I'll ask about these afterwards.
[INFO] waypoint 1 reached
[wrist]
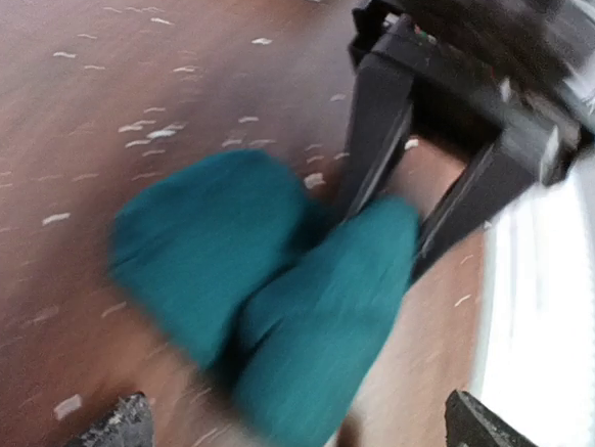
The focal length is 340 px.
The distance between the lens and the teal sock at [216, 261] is 12 cm.
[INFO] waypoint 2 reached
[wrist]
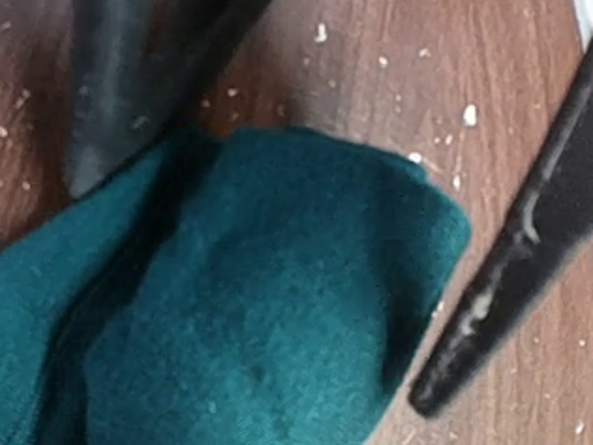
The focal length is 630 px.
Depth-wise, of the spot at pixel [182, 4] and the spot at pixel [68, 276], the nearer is the spot at pixel [68, 276].
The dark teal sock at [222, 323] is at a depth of 8 cm.
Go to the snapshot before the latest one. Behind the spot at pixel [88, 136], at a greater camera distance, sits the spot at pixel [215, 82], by 4 cm.
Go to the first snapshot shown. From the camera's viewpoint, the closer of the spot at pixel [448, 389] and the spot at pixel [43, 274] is the spot at pixel [43, 274].
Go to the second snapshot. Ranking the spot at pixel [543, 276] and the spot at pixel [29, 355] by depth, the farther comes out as the spot at pixel [29, 355].
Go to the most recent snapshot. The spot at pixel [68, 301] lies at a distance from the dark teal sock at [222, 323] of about 3 cm.
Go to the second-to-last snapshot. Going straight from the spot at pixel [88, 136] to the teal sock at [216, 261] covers 9 cm.
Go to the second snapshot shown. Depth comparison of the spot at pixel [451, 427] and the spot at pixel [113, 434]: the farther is the spot at pixel [451, 427].
